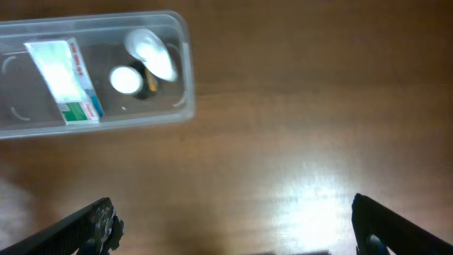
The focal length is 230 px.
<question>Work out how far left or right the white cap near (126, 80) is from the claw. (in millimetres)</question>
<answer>left 115 millimetres</answer>
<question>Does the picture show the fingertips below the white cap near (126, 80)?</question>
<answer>yes</answer>
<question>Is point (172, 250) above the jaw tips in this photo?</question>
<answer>no</answer>
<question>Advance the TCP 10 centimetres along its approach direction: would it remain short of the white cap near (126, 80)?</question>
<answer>yes</answer>
